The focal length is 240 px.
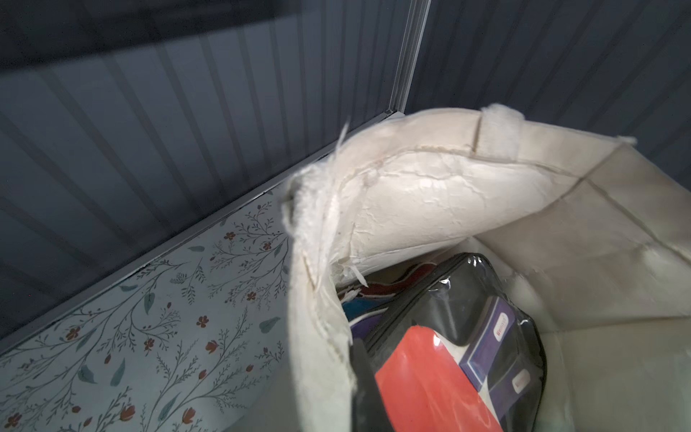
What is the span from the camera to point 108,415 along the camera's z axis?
0.981ft

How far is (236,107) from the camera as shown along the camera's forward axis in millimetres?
415

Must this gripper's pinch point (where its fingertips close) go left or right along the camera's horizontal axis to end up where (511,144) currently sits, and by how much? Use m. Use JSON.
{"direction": "right", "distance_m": 0.103}

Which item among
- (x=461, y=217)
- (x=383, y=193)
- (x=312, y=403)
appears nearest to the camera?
(x=312, y=403)

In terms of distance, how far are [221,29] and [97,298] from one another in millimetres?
425

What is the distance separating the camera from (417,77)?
0.713 meters

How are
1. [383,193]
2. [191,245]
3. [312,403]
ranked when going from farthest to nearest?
[191,245]
[383,193]
[312,403]

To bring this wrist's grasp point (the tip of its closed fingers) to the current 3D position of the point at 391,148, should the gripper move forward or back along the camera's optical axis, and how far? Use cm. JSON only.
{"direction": "forward", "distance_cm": 4.0}

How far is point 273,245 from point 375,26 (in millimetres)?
501

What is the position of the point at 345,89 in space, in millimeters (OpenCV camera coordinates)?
(0, -286, 586)

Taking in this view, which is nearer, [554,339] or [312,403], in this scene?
[312,403]

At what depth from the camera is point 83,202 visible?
33.2 centimetres

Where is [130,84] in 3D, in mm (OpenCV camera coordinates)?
(-267, -153, 301)

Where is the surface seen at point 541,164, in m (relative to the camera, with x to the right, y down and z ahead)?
(0.129, -0.031, 0.159)

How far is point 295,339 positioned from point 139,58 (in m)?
0.389

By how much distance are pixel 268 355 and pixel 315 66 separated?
0.490 metres

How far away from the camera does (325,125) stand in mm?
604

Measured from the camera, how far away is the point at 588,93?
0.491 metres

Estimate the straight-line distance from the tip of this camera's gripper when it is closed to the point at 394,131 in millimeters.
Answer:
102

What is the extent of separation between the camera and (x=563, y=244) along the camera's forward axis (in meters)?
0.202

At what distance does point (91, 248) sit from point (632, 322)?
647 mm

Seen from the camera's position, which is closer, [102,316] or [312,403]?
[312,403]

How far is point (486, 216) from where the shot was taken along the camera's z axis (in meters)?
0.196

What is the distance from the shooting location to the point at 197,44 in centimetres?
32.6

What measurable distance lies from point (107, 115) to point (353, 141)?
0.359 meters

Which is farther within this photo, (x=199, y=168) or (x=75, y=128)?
(x=199, y=168)

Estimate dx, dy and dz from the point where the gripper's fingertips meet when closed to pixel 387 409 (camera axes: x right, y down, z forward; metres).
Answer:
(0.030, 0.080, 0.078)
